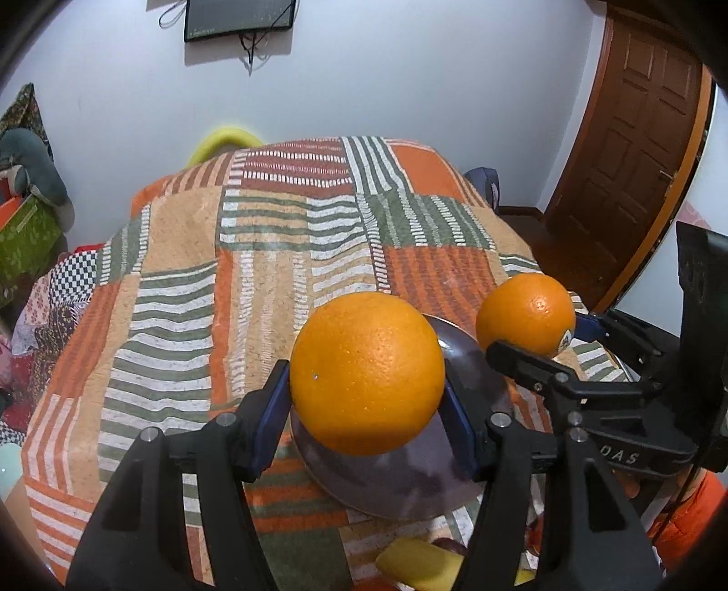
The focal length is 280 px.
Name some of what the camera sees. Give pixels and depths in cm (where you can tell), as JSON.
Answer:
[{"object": "wooden door", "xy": [632, 136]}, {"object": "dark round plate", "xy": [409, 482], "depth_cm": 17.7}, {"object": "yellow fruit", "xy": [419, 565]}, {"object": "patchwork bedspread", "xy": [255, 254], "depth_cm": 32.1}]

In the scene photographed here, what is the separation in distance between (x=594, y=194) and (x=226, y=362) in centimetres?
213.5

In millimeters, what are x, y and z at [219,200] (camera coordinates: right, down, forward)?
(-198, -126, 327)

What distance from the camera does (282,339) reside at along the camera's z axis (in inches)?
10.36

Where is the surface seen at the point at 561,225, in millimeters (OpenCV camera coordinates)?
(1457, -506, 1663)

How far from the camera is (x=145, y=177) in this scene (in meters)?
0.843

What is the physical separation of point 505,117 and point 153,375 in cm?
177.3

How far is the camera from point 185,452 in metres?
0.059

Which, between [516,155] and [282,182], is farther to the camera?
[516,155]

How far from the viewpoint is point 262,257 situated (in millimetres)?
323

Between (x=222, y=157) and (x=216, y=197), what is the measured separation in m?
0.123

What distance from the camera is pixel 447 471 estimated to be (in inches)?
7.19

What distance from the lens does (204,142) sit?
0.861m

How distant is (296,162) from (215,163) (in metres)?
0.139

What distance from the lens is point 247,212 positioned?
1.097ft

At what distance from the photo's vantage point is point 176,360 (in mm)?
238

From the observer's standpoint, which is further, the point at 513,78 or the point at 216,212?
the point at 513,78

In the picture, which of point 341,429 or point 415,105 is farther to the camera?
point 415,105
